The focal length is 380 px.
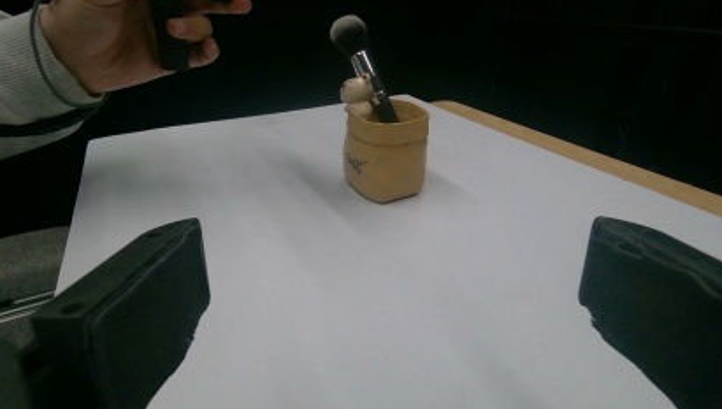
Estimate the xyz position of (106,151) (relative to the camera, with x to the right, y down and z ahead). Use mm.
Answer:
(-309, -64, 457)

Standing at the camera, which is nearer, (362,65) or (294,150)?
(362,65)

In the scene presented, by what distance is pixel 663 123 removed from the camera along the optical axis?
1157 millimetres

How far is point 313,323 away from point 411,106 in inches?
8.98

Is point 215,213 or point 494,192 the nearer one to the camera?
point 215,213

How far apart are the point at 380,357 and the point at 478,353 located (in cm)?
5.5

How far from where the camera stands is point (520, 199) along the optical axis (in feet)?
1.200

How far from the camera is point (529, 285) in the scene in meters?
0.261

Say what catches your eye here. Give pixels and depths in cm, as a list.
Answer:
- brush (362,55): 35.2 cm
- cup (385,150): 32.7 cm

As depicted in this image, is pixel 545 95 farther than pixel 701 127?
Yes

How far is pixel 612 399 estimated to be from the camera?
189 millimetres

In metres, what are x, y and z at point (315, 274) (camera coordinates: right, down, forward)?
(-0.032, 0.049, 0.267)

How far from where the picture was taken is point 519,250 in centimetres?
29.6

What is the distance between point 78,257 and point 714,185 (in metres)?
1.594

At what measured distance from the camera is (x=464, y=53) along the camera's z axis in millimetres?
1434

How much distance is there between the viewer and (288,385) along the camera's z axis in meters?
0.193

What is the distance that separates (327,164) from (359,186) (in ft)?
0.278

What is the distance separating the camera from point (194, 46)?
34.0 cm
